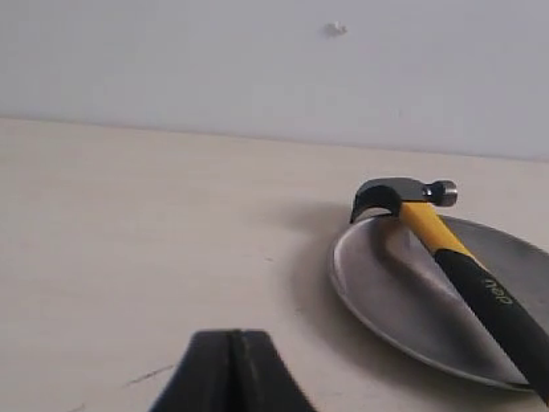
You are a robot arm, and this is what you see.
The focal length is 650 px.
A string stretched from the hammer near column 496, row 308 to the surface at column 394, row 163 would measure 31 cm.
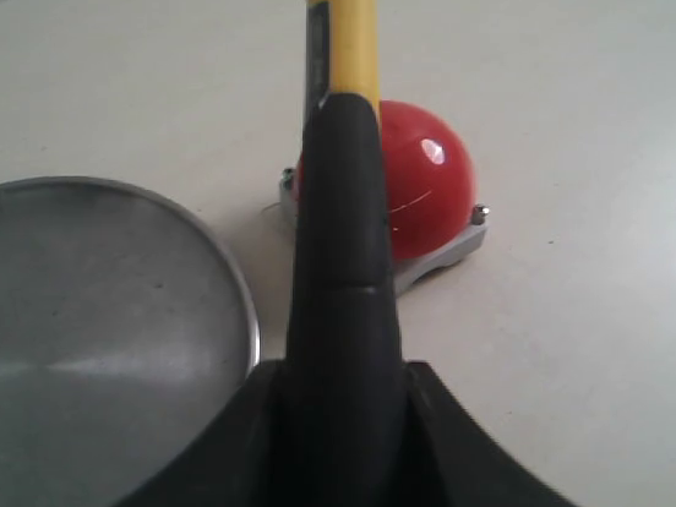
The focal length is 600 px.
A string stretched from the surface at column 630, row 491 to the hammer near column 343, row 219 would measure 24 cm.
